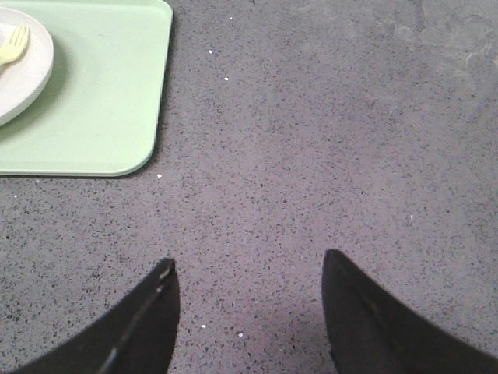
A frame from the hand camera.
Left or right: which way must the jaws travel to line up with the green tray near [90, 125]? Left, no doubt.
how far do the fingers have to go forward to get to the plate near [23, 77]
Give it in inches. It's 12.7 in.
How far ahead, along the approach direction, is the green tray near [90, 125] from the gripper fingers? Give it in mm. Roughly 276 mm ahead of the tips.
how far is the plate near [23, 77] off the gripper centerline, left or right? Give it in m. Approximately 0.242 m left.
